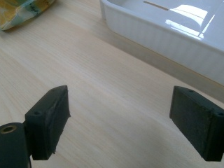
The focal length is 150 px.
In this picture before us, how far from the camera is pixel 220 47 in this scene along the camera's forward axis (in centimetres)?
11.3

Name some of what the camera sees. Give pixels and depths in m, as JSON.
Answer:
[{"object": "white tray", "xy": [174, 34], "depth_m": 0.126}]

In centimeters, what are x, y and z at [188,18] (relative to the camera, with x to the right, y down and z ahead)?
(9.2, -7.9, 18.6)

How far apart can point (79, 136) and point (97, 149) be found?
0.018 meters

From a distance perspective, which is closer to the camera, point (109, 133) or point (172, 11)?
point (109, 133)

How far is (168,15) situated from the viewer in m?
0.190

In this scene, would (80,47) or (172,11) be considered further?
(172,11)

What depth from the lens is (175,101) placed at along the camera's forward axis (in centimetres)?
9.5

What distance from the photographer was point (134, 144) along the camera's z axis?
4.75 inches

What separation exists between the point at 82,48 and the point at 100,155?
11.1cm

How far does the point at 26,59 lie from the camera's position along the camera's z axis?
0.165 m

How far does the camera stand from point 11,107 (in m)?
0.139

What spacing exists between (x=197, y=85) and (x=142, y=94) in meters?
0.052

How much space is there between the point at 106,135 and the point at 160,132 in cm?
4.3

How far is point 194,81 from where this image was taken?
0.146 metres

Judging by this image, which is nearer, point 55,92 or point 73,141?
point 55,92

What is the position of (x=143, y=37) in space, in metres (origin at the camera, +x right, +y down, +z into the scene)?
(0.031, -0.046, 0.152)

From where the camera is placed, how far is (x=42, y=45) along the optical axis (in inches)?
6.85
